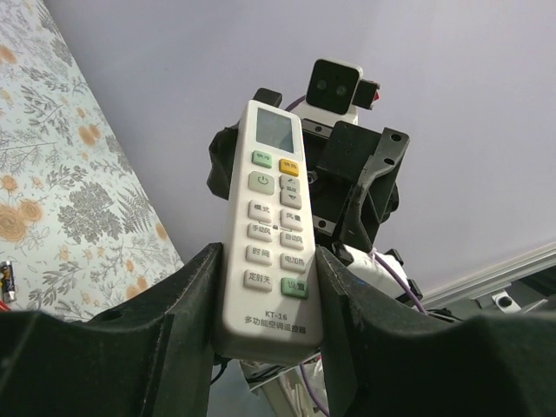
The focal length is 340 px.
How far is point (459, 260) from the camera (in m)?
0.803
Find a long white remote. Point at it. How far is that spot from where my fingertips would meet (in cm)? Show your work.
Where the fingertips would meet: at (268, 252), depth ≈ 14.9 cm
Long white remote: at (269, 321), depth ≈ 10.9 cm
Forward = object depth - fingertip depth = 10.9 - 14.9 = -4.0 cm
Right of the fingertips ≈ 0.1 cm
Down from the fingertips ≈ 1.7 cm
Total distance = sqrt(forward^2 + right^2 + down^2) = sqrt((-4.0)^2 + 0.1^2 + 1.7^2) = 4.3 cm
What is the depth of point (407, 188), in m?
0.769
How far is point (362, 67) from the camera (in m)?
0.723
